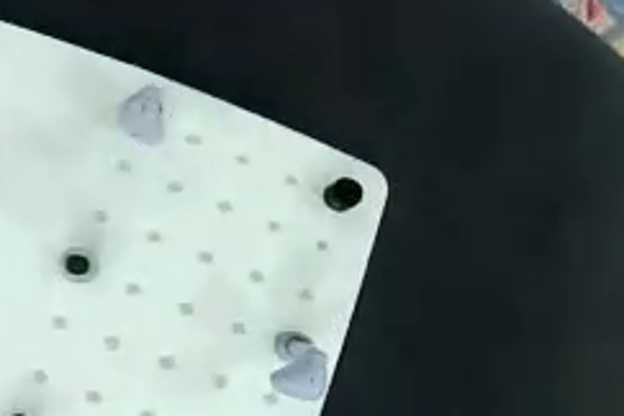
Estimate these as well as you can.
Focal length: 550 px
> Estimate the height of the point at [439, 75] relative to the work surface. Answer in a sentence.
Its height is 0.0 centimeters.
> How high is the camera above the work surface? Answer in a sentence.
It's 19.6 centimeters up.
